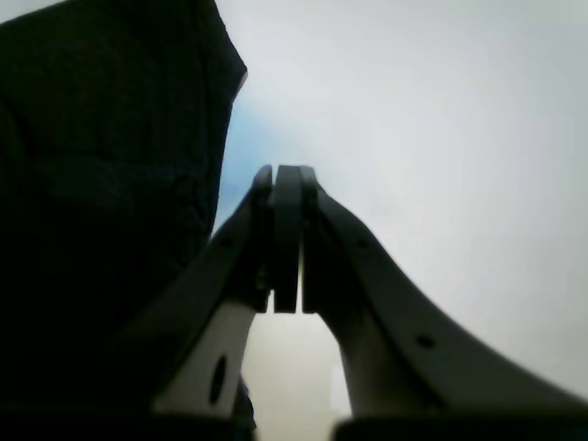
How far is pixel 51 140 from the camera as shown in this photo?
0.559ft

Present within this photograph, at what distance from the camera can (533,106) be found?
20.0 centimetres

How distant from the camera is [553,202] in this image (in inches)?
8.29

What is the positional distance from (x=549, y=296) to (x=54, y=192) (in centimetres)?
30.3

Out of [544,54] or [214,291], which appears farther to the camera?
[544,54]

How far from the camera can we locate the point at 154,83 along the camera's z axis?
0.171 metres

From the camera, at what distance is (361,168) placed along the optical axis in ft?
0.632

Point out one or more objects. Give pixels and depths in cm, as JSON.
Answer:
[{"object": "t-shirt", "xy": [52, 184], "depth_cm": 17.1}]

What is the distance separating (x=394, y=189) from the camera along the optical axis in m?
0.197

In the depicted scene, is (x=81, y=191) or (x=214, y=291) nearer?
(x=214, y=291)

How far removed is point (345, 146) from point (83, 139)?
138mm

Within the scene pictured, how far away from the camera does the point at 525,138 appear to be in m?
0.202

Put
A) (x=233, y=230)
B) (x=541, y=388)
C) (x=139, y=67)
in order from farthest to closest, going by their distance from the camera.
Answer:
(x=139, y=67) > (x=233, y=230) > (x=541, y=388)

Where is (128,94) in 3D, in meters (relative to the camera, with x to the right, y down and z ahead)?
(-0.084, -0.064, 0.170)

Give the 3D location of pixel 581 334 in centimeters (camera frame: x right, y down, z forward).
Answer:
(19.7, 7.8, 22.8)

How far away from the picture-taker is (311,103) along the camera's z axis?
0.604ft

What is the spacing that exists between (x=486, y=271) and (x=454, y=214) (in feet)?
0.145
